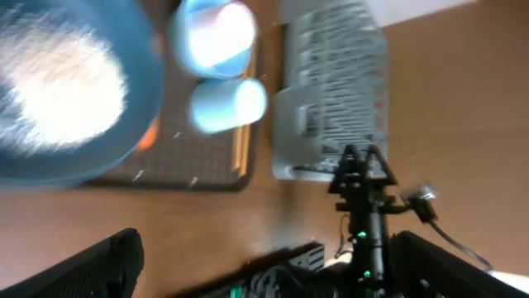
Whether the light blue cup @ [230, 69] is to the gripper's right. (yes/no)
No.
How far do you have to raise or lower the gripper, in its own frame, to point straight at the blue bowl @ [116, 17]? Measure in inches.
up by 2.9
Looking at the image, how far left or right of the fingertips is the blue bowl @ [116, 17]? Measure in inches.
left by 5.8
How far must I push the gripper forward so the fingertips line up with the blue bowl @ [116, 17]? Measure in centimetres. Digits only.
22.3
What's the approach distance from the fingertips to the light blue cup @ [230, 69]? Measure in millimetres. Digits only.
321
